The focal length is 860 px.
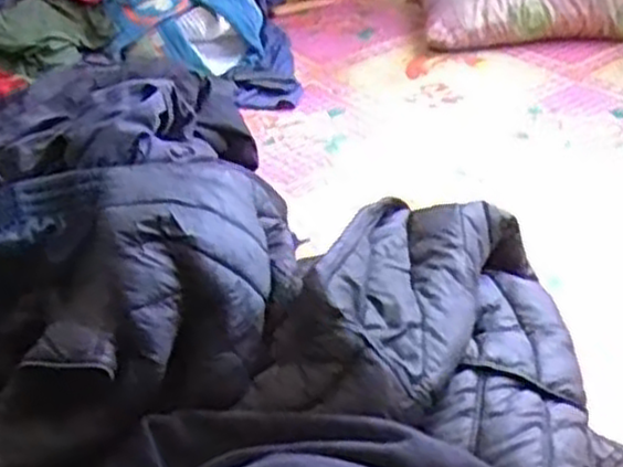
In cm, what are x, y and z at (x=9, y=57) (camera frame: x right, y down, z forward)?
(-56.5, -32.9, 159.4)

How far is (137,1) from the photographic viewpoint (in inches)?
63.68

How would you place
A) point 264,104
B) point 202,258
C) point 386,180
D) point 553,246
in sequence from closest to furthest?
point 202,258 → point 553,246 → point 386,180 → point 264,104

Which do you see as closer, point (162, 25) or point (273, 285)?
point (273, 285)

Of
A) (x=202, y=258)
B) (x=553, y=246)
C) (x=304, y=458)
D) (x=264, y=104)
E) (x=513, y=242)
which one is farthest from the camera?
(x=264, y=104)

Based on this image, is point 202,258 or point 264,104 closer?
point 202,258

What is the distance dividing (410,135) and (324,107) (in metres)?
0.18

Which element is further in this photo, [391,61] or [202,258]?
[391,61]

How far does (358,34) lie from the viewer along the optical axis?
5.931 feet

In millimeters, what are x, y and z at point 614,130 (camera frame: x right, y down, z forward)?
(496, -168, 1411)

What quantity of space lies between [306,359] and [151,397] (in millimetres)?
130

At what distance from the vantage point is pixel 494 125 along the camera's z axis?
4.756 feet

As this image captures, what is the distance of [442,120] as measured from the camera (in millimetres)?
1494

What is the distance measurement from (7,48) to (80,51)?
132 mm

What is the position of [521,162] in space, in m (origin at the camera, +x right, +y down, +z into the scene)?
(0.330, -0.111, 1.351)

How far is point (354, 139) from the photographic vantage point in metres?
1.44

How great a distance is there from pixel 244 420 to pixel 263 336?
8.0cm

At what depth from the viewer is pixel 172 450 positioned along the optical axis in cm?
68.7

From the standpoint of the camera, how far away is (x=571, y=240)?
1.17 metres

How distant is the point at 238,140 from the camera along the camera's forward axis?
127.5 centimetres

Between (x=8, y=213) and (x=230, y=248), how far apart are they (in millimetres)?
246

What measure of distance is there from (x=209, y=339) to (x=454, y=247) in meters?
0.29

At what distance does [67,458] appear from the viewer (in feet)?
2.27
